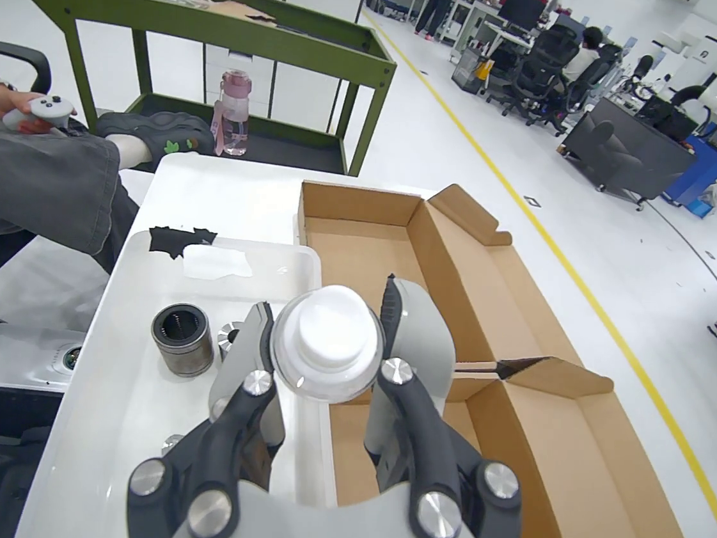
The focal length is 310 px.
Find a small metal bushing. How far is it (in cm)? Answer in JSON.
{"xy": [179, 327], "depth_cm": 32.3}
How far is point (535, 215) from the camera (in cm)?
212.4
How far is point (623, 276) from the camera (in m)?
1.997
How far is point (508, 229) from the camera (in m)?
1.900
